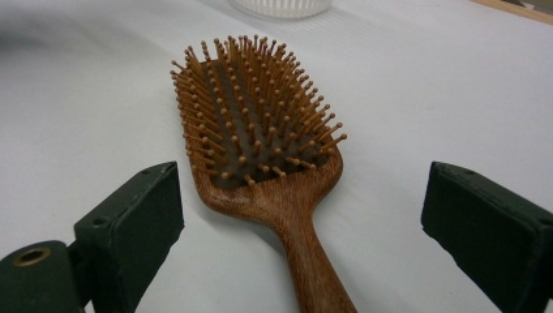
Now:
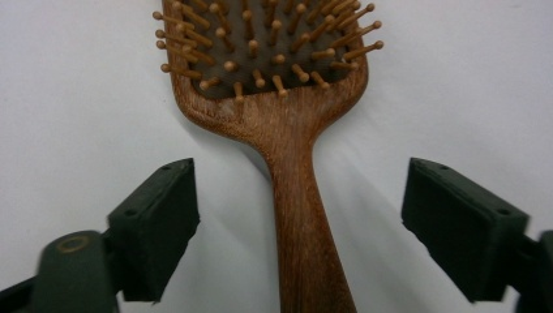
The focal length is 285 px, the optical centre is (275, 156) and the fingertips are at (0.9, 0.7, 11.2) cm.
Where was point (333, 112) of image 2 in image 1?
[322, 188]
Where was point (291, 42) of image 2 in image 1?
[282, 142]
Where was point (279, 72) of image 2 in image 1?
[277, 163]
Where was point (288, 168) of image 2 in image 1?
[295, 233]
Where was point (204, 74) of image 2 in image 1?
[220, 171]
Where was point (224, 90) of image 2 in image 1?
[237, 181]
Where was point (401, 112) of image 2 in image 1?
[374, 186]
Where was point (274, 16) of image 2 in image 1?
[269, 125]
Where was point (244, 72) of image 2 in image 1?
[251, 166]
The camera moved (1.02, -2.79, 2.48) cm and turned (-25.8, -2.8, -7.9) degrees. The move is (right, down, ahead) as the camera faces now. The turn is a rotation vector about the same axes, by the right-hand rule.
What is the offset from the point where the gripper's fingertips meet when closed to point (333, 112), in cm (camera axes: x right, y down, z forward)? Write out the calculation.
In image 1: (322, 188)
Lens distortion: small
With the camera's turn undone = (322, 188) rotated by (25.8, 2.8, 7.9) degrees = (343, 64)
Shift in y = 64 - 112 = -48 px
Pixels from centre = 64 - 156 = -92 px
Depth = (focal length * move down - pixels from centre * move ahead) / shift = (285 * (-2.79) - (-92) * 2.48) / (-48) = (-795.15 - (-228.16)) / (-48) = -566.99 / (-48) = 11.8 cm
Right of the camera = (x - centre x) * depth / focal length = (333 - 275) * 11.8 / 285 = 2.4 cm
Down from the camera = (y - centre y) * depth / focal length = (112 - 156) * 11.8 / 285 = -1.8 cm
From the fingertips = (right, down, depth) - fingertips = (2.4, -1.8, 11.8) - (0.9, 0.7, 11.2) = (1.5, -2.5, 0.6) cm
Between the fingers? no
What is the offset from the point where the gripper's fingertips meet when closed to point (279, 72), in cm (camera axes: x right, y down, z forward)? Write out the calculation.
In image 1: (277, 163)
Lens distortion: small
With the camera's turn undone = (277, 163) rotated by (25.8, 2.8, 7.9) degrees = (301, 28)
Shift in y = 28 - 72 = -44 px
Pixels from centre = 28 - 156 = -128 px
Depth = (focal length * move down - pixels from centre * move ahead) / shift = (285 * (-2.79) - (-128) * 2.48) / (-44) = (-795.15 - (-317.44)) / (-44) = -477.71 / (-44) = 10.9 cm
Right of the camera = (x - centre x) * depth / focal length = (279 - 275) * 10.9 / 285 = 0.2 cm
Down from the camera = (y - centre y) * depth / focal length = (72 - 156) * 10.9 / 285 = -3.2 cm
From the fingertips = (right, down, depth) - fingertips = (0.2, -3.2, 10.9) - (0.9, 0.7, 11.2) = (-0.7, -3.9, -0.3) cm
Between the fingers? no
